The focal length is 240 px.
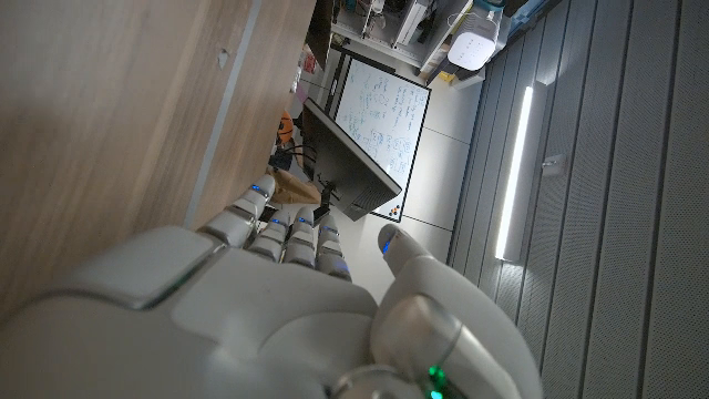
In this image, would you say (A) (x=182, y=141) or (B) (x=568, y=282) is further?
(B) (x=568, y=282)

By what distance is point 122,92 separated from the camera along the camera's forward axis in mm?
134

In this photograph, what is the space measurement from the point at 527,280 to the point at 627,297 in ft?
1.618

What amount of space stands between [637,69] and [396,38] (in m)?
1.568

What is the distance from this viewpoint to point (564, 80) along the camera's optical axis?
5.490ft

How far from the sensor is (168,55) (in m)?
0.159

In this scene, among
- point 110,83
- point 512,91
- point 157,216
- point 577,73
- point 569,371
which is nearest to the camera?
point 110,83

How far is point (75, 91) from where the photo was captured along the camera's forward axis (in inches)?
4.36

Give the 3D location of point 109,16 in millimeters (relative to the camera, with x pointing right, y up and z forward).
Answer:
(-113, 82, 116)

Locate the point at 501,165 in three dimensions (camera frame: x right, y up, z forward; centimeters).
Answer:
(125.9, 30.5, 203.9)

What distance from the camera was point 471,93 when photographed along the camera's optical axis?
2532 mm

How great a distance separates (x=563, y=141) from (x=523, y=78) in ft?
2.498

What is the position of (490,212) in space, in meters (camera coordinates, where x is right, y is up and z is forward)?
(1.165, -0.053, 2.036)

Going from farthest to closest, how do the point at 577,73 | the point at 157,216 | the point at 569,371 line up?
the point at 577,73, the point at 569,371, the point at 157,216

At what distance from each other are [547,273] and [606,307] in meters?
0.317

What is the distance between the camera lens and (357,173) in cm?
77.7

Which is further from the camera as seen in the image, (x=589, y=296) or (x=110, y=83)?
(x=589, y=296)

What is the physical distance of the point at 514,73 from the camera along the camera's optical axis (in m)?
2.164

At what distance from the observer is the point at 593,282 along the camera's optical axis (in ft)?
4.067

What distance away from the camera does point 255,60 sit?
29.9 centimetres

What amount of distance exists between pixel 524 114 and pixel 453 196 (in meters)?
0.904

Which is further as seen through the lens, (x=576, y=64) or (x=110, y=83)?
(x=576, y=64)

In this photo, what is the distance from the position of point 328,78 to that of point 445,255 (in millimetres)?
1883
